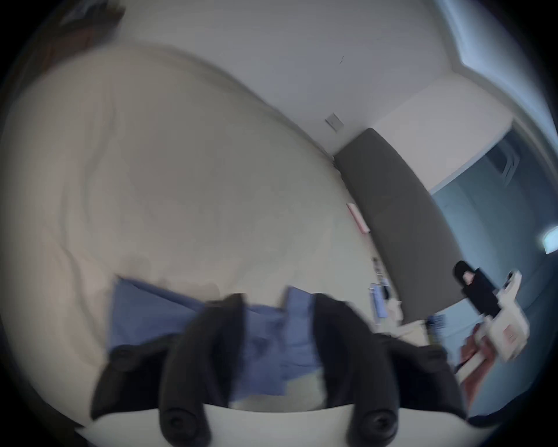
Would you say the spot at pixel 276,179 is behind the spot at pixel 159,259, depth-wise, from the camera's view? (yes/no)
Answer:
yes
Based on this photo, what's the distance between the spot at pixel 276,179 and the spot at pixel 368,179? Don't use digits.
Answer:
nine hundred thirty-eight millimetres
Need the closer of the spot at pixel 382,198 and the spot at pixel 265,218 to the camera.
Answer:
the spot at pixel 265,218
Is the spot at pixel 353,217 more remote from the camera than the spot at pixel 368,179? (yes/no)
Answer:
no
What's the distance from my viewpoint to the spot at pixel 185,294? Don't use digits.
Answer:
one hundred ninety-two millimetres
